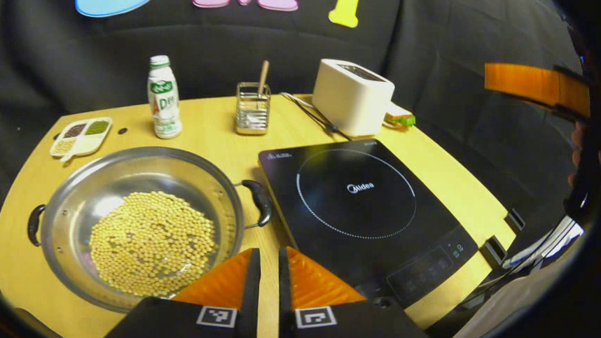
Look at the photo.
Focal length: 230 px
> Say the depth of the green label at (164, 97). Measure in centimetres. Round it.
~37 centimetres
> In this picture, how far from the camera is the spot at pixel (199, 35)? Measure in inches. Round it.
~19 inches
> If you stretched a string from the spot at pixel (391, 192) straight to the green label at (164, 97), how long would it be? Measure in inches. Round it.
~18 inches
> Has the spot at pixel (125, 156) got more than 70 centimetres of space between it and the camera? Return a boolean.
False
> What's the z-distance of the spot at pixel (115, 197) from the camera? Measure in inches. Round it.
~10 inches
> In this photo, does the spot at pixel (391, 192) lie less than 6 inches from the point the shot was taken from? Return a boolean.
False
